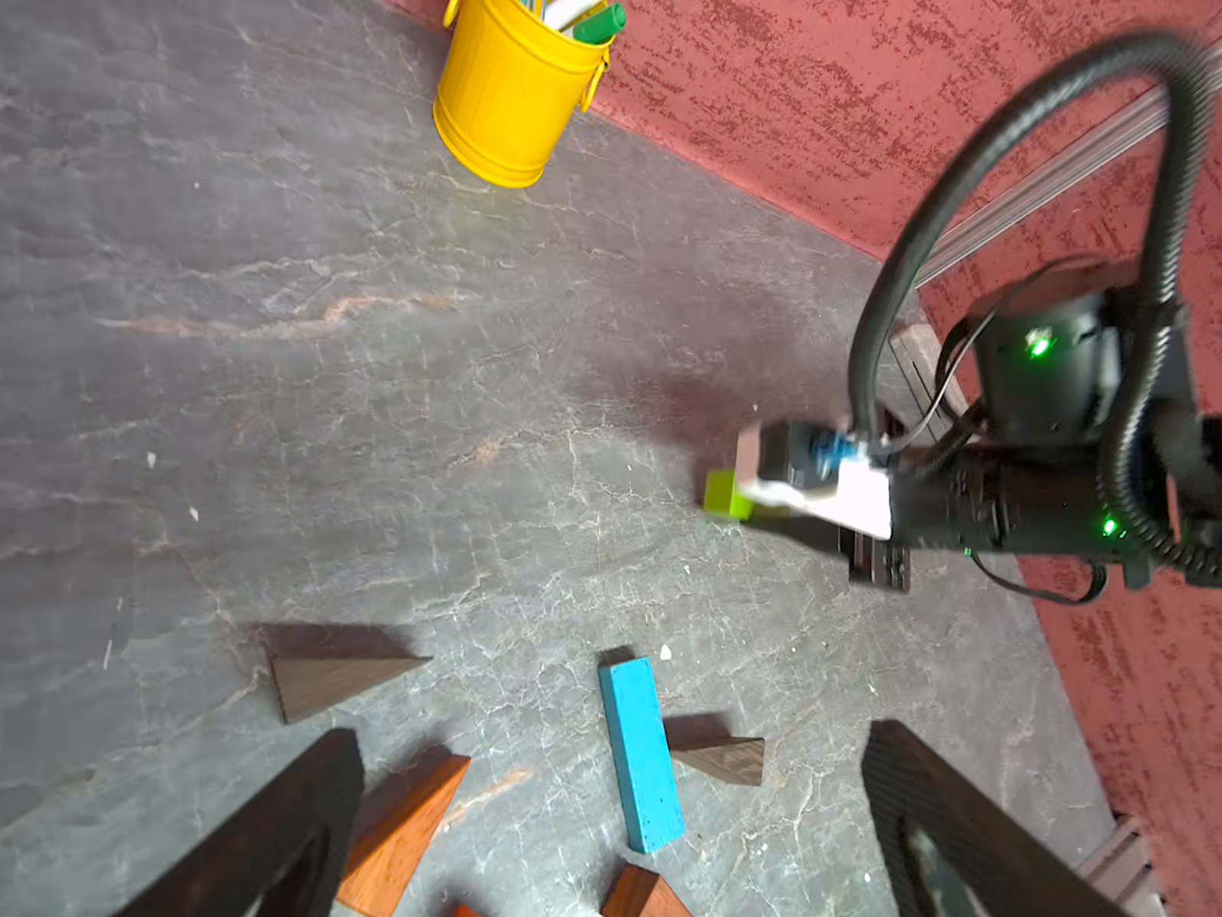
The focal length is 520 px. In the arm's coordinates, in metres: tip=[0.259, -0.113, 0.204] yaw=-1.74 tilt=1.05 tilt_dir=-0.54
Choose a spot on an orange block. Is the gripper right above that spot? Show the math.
Orange block: pixel (386, 855)
Going straight down, the gripper lands at: (393, 746)
Gap right in the image ≈ -0.002 m
Gap up in the image ≈ -0.036 m
Image right, in the arm's axes = (cos(yaw), sin(yaw)) = (cos(-1.74), sin(-1.74)) = (-0.168, -0.986)
Image up, in the arm's axes = (-sin(yaw), cos(yaw)) = (0.986, -0.168)
Move = gap right · image right + gap up · image up = -0.002 · (-0.168, -0.986) + (-0.036) · (0.986, -0.168) = (-0.035, 0.008) m
Goal = tip + move = (0.259, -0.113) + (-0.035, 0.008) = (0.224, -0.105) m
Distance to move = √((-0.035)² + 0.008²) = 0.036 m
Lined up (within 0.02 m)? 0.036 ≥ 0.02, so no
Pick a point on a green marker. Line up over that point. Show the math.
Green marker: pixel (596, 33)
Going straight down, the gripper lands at: (393, 746)
Gap right in the image ≈ 0.032 m
Gap up in the image ≈ 0.395 m
Image right, in the arm's axes = (cos(yaw), sin(yaw)) = (cos(-1.74), sin(-1.74)) = (-0.168, -0.986)
Image up, in the arm's axes = (-sin(yaw), cos(yaw)) = (0.986, -0.168)
Move = gap right · image right + gap up · image up = 0.032 · (-0.168, -0.986) + 0.395 · (0.986, -0.168) = (0.384, -0.098) m
Goal = tip + move = (0.259, -0.113) + (0.384, -0.098) = (0.643, -0.211) m
Distance to move = √(0.384² + (-0.098)²) = 0.396 m
Lined up already (within 0.02 m)? 0.396 ≥ 0.02, so no
